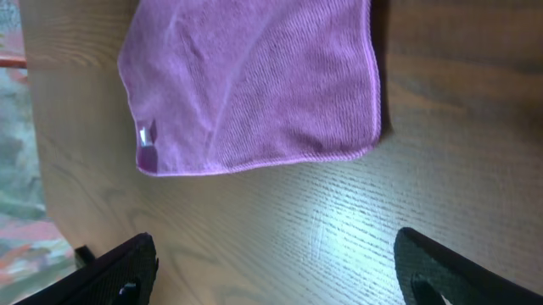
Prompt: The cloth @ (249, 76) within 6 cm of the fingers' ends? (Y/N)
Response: N.

